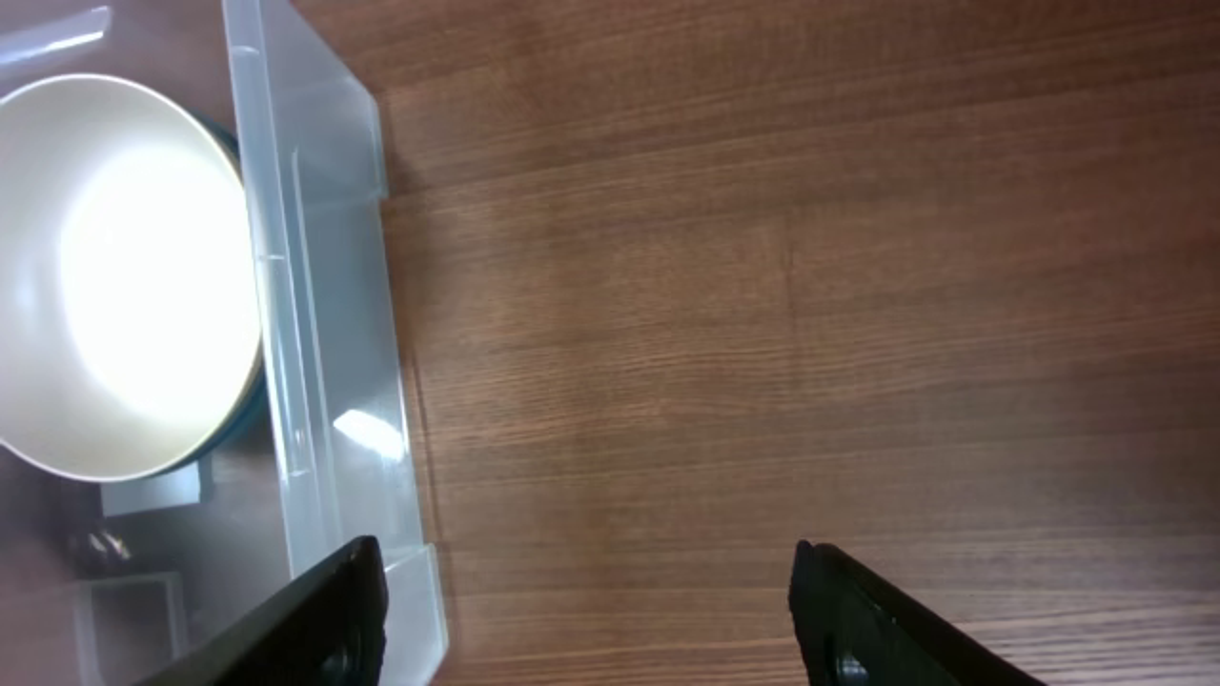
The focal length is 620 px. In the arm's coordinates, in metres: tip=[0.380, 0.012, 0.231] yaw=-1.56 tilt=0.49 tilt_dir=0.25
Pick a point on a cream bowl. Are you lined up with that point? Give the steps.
Cream bowl: at (113, 267)
Going straight down, the gripper lands at: (661, 426)
Offset right in the picture ≈ -0.311 m
Offset up in the picture ≈ 0.086 m
Picture right, in the arm's axes = (cos(yaw), sin(yaw)) = (cos(-1.56), sin(-1.56)) = (0.011, -1.000)
Picture up, in the arm's axes = (-sin(yaw), cos(yaw)) = (1.000, 0.011)
Move = offset right × picture right + offset up × picture up = -0.311 × (0.011, -1.000) + 0.086 × (1.000, 0.011) = (0.083, 0.312) m
Goal = tip + move = (0.380, 0.012) + (0.083, 0.312) = (0.463, 0.324) m
Length of the move = √(0.083² + 0.312²) = 0.323 m
Lined up (within 0.02 m)? 0.323 ≥ 0.02, so no
